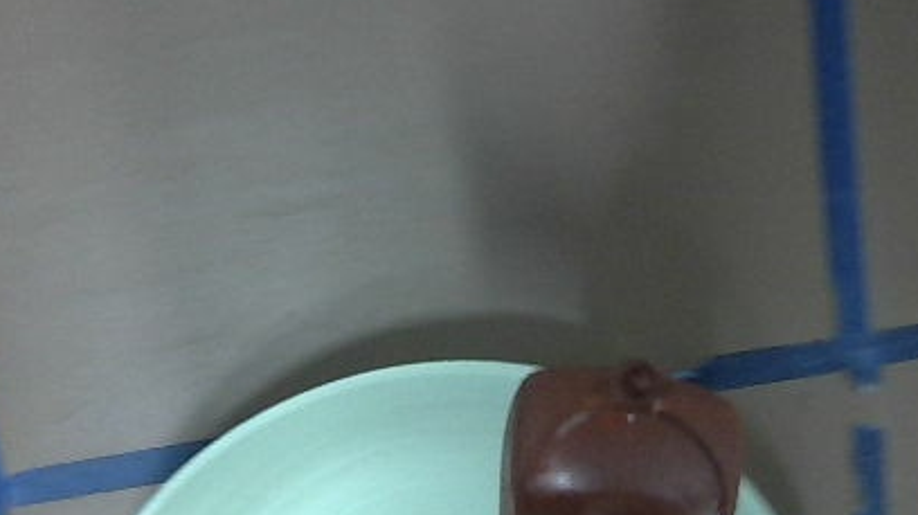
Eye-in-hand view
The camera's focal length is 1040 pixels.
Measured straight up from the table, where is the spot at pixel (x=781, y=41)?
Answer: Approx. 0.0 inches
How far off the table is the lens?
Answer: Approx. 10.9 inches
